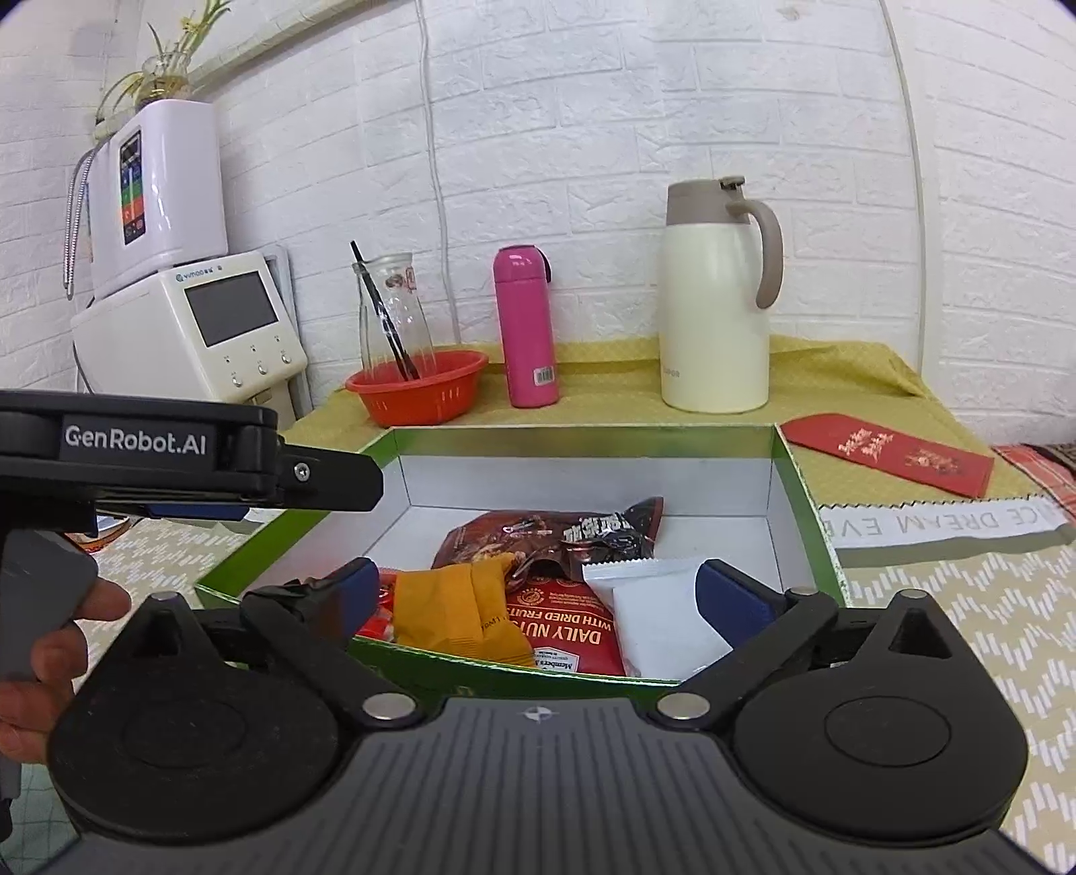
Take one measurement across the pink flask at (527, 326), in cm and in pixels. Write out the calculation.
Real size ≈ 6.4 cm
Opposite edges: (499, 329), (552, 324)
Apparent size = sqrt((552 - 499)^2 + (329 - 324)^2) = 53 px
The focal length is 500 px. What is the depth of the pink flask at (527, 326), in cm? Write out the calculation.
Distance = focal length * real size / apparent size = 500 * 6.4 / 53 = 60.4 cm
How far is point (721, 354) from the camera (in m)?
0.512
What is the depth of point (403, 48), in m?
0.563
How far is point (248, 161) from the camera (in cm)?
68.6
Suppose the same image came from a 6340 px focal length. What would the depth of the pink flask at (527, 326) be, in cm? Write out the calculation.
Distance = focal length * real size / apparent size = 6340 * 6.4 / 53 = 765.6 cm
